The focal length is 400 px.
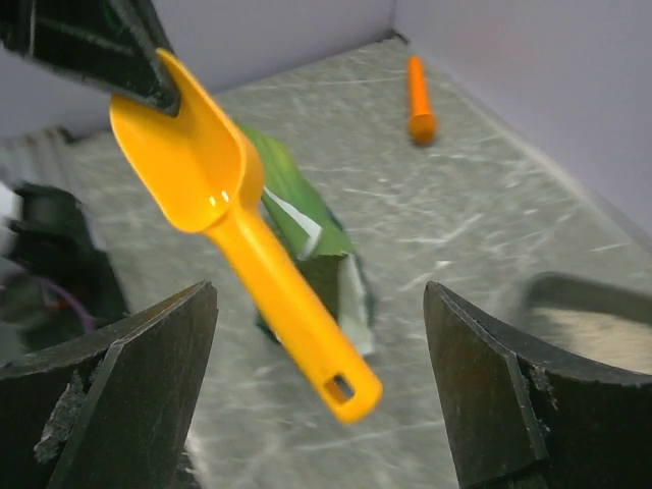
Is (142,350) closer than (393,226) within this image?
Yes

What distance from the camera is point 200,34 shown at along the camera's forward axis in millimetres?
699

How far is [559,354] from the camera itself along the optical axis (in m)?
0.08

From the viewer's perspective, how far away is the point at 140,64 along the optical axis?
0.22 m

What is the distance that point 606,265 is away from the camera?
2.076 ft

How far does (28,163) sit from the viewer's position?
2.107 feet

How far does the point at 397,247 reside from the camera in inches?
24.37

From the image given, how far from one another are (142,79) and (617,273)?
2.308ft

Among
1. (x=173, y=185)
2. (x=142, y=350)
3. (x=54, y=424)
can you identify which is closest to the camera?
(x=54, y=424)

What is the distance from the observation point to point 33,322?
0.51 metres

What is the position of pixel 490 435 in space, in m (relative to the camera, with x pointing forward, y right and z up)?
(0.086, 0.034, -0.042)

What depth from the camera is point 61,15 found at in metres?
0.21

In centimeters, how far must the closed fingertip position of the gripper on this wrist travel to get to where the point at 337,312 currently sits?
20.2

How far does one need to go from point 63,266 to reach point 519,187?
704 mm

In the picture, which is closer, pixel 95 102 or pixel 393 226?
pixel 393 226

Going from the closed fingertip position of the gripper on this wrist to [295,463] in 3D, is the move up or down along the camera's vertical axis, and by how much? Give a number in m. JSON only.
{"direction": "down", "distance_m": 0.234}

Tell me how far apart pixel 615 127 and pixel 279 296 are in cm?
67.2

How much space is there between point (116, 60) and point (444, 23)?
76.5 centimetres

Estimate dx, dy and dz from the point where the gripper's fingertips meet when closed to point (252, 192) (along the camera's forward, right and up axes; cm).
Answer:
(4.6, -3.4, 4.3)

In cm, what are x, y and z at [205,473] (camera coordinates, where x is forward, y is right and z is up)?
(44.3, -14.3, -25.8)

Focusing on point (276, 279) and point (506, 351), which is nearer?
point (506, 351)

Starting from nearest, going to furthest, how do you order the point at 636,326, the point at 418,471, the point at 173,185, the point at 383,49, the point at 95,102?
1. the point at 173,185
2. the point at 418,471
3. the point at 636,326
4. the point at 95,102
5. the point at 383,49

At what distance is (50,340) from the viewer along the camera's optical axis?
19.58 inches

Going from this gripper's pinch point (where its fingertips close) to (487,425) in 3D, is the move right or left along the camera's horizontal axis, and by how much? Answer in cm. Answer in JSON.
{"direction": "right", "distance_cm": 3.9}

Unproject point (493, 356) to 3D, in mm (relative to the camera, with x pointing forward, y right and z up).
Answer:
(84, 34, -24)

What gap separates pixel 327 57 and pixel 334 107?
0.19 metres

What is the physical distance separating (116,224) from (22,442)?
0.61 meters
